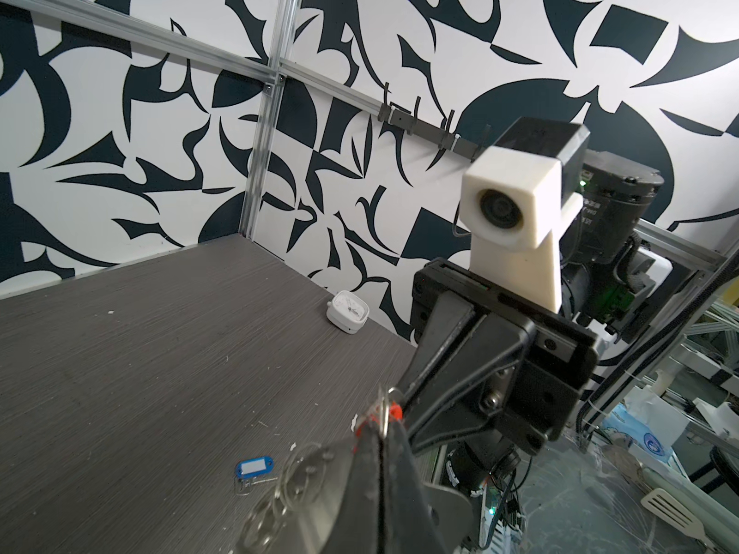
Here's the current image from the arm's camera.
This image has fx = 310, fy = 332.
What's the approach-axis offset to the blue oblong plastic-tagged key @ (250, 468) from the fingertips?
0.197 m
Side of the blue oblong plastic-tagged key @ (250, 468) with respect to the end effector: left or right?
left
